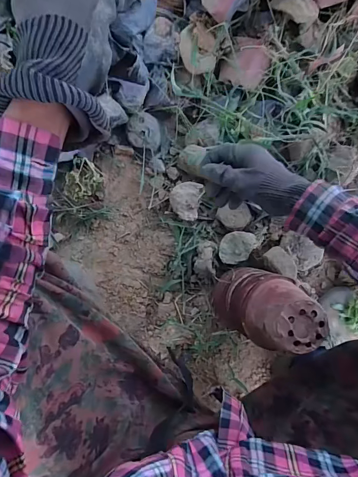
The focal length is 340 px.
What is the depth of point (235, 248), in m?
0.59
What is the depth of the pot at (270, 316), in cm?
52.9
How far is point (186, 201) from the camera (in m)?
0.60
